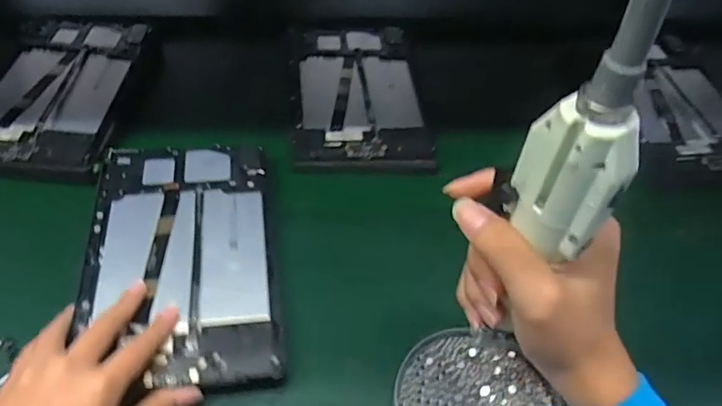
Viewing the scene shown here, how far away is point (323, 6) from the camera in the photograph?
1197 millimetres

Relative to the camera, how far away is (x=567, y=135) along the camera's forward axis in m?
0.219

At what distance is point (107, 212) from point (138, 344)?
15.4 cm

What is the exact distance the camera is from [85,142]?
521 mm

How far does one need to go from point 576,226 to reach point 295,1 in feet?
3.579

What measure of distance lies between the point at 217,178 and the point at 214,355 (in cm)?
17.9

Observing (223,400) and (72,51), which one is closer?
(223,400)

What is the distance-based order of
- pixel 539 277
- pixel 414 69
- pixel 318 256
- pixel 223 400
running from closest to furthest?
1. pixel 539 277
2. pixel 223 400
3. pixel 318 256
4. pixel 414 69

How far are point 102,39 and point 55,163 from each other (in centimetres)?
21.6

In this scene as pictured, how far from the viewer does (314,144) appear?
564 millimetres

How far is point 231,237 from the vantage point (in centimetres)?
44.9

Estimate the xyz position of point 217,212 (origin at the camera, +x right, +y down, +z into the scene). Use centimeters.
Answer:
(-12.6, 0.9, 46.6)

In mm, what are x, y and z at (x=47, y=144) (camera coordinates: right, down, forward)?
(-309, -58, 513)

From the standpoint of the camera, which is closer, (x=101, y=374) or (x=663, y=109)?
(x=101, y=374)

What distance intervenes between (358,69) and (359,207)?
19.7cm

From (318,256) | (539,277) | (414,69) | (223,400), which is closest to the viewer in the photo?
(539,277)

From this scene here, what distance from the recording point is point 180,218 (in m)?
0.458

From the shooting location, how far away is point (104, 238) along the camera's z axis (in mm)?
439

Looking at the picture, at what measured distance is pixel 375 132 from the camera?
1.899ft

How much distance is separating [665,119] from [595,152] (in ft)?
1.552

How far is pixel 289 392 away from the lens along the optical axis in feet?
1.340

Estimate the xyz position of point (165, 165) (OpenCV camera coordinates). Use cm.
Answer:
(-18.4, -3.5, 49.7)

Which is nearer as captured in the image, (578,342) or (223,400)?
(578,342)
